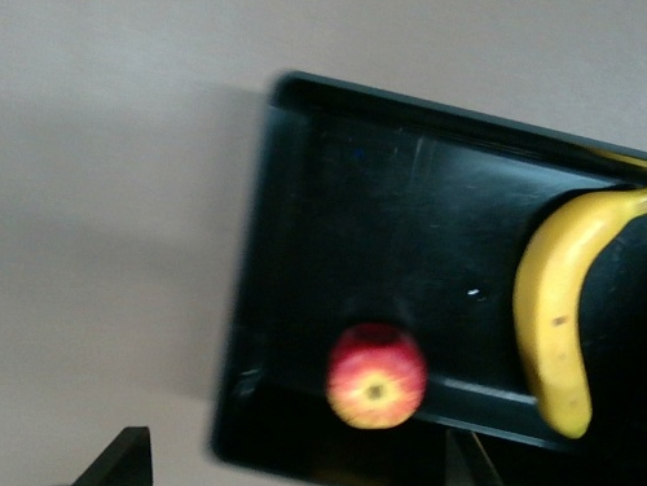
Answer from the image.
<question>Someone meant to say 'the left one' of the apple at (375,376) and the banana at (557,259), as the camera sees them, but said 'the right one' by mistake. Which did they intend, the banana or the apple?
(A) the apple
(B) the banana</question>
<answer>A</answer>
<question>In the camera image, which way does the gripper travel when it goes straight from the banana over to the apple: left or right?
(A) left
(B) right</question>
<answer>A</answer>
